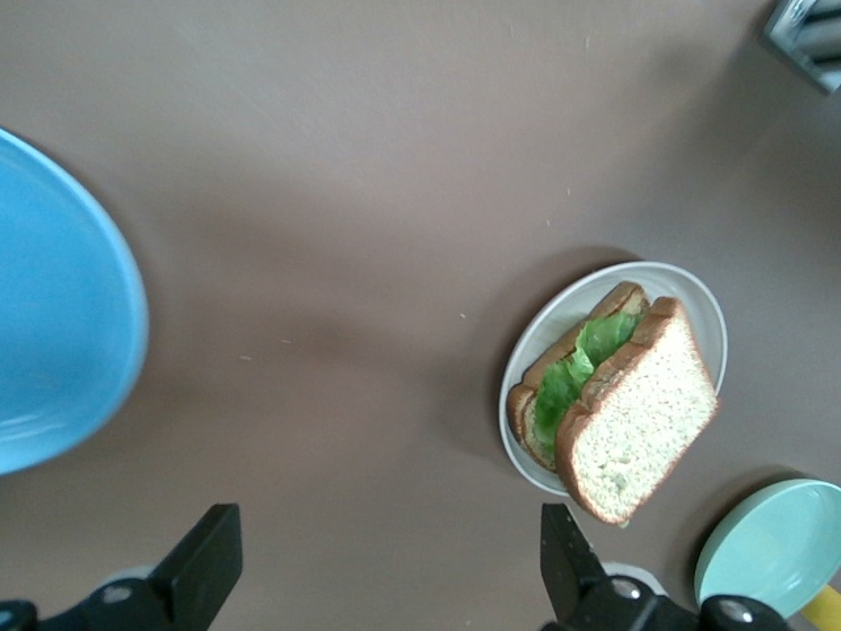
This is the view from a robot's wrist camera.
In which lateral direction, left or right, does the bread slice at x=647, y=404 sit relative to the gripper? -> Right
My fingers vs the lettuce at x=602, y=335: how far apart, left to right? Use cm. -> Right 14cm
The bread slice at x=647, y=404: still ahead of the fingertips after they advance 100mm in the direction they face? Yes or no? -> Yes
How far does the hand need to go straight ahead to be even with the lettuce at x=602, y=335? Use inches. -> Approx. 8in
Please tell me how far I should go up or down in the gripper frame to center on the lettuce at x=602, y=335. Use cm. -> Up 3cm
